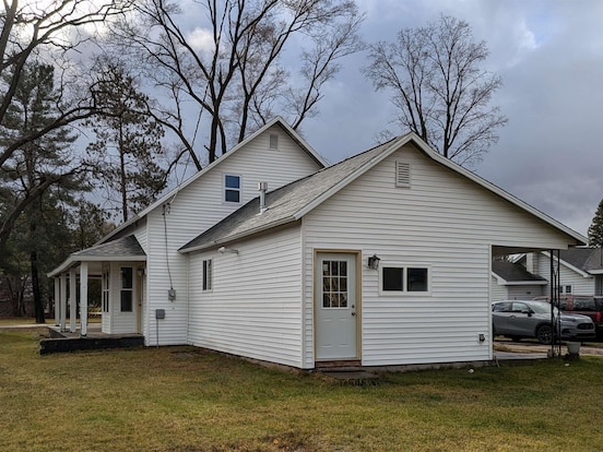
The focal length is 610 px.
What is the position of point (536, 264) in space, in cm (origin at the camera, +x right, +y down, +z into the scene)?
(1413, 233, 3716)

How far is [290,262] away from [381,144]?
3635 mm

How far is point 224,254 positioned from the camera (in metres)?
14.9

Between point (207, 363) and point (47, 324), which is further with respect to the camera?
point (47, 324)

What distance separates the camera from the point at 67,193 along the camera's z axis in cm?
3806

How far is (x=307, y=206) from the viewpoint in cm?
1102

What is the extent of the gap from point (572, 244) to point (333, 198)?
19.8ft

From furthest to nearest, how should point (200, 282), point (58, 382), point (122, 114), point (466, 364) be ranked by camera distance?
1. point (122, 114)
2. point (200, 282)
3. point (466, 364)
4. point (58, 382)

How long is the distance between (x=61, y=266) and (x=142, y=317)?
4107 millimetres

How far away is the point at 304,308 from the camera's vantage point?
11.2 metres

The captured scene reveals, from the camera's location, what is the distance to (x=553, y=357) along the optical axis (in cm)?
1423

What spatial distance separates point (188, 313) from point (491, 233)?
885cm

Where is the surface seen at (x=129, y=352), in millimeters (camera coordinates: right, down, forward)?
(-4439, 3255, 15783)

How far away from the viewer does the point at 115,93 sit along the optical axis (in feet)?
77.5

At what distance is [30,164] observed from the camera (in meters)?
33.4

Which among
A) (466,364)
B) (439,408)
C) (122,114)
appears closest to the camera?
(439,408)

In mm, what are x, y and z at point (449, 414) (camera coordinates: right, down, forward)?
(1918, 2444, 8008)

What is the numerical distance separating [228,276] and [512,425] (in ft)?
27.7

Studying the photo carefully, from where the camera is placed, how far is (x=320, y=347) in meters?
11.4

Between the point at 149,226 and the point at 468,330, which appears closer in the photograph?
the point at 468,330

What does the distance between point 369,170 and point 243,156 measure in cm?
724

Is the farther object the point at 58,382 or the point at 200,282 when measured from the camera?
the point at 200,282

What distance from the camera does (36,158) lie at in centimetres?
3399
